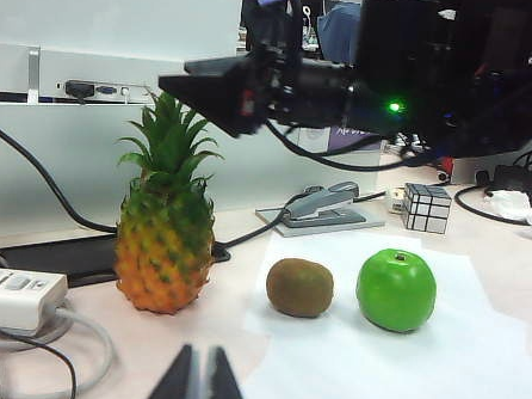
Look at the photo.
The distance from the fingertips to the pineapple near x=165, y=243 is 0.433 metres.
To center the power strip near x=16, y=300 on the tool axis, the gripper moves 0.197 metres left and 0.266 metres down.
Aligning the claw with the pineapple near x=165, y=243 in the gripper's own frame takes 0.081 metres left and 0.259 metres down.
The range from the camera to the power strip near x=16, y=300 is 0.463 metres.
